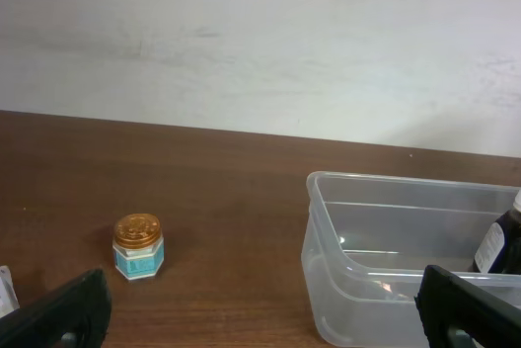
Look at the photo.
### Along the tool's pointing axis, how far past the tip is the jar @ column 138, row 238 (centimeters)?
15.1

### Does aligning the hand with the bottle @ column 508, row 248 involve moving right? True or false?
True.

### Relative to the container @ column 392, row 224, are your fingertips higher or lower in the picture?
Lower.

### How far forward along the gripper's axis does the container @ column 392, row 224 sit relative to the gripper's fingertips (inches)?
8.6

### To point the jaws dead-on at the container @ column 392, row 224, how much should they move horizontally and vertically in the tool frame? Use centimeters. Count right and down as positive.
(+13.7, +13.5)

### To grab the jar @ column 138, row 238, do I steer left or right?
left

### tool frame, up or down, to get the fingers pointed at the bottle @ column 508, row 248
down

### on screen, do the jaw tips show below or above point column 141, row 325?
Above.

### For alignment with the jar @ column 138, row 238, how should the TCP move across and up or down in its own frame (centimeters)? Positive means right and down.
(-11.1, +10.2)

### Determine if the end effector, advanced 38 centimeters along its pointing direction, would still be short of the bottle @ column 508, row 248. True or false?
False.

